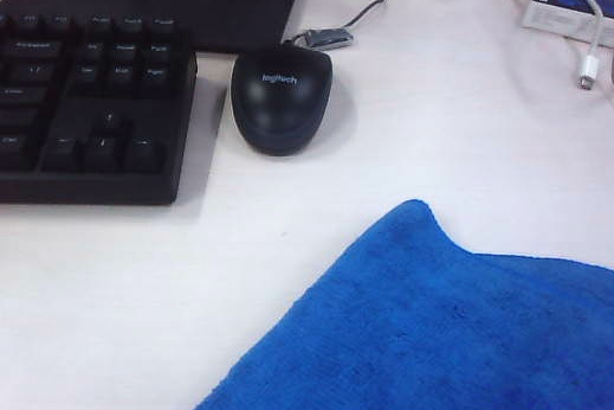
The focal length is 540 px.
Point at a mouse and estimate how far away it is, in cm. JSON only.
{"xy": [280, 95], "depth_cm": 30.9}
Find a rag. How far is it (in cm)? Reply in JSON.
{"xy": [441, 373], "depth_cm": 19.9}
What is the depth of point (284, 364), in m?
0.198
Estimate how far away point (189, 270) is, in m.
0.255
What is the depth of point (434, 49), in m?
0.419
